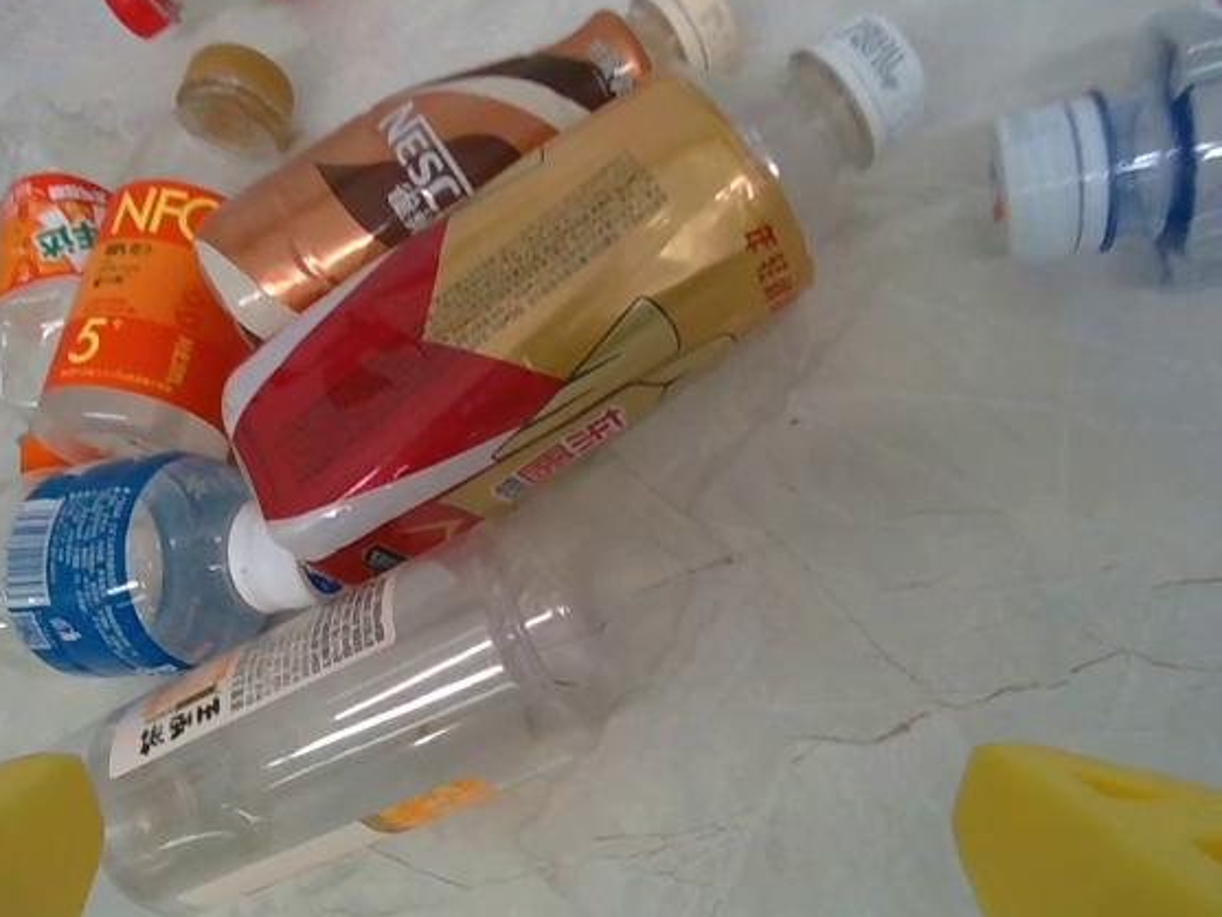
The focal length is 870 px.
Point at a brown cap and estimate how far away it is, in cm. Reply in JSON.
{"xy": [229, 80], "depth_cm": 30.8}
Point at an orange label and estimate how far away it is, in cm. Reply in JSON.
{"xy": [152, 332], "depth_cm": 25.5}
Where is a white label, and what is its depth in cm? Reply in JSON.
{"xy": [352, 628], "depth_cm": 19.2}
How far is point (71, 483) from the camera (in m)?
0.24
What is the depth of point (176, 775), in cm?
19.7
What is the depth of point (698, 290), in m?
0.19
